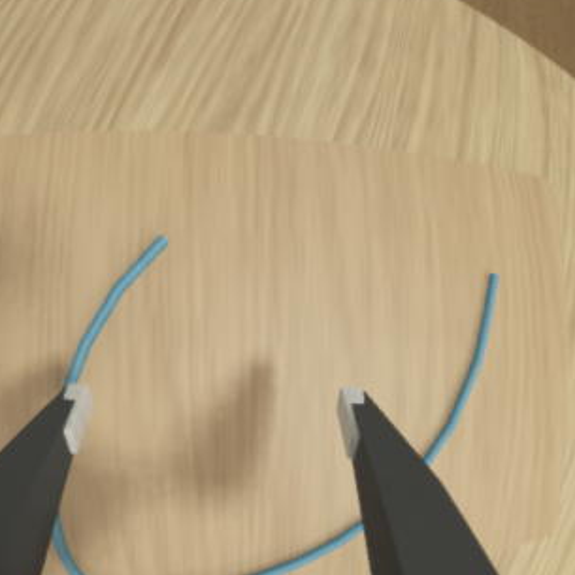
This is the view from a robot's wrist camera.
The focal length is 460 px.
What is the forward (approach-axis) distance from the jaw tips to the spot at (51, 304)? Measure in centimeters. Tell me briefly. I'd say 7.0 centimeters.
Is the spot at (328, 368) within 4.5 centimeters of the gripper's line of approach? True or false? false
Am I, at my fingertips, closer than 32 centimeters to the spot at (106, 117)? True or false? true
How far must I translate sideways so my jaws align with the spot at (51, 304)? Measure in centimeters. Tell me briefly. From here, 9.3 centimeters to the left.
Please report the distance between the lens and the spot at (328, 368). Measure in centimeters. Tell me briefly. Close to 25.4 centimeters.
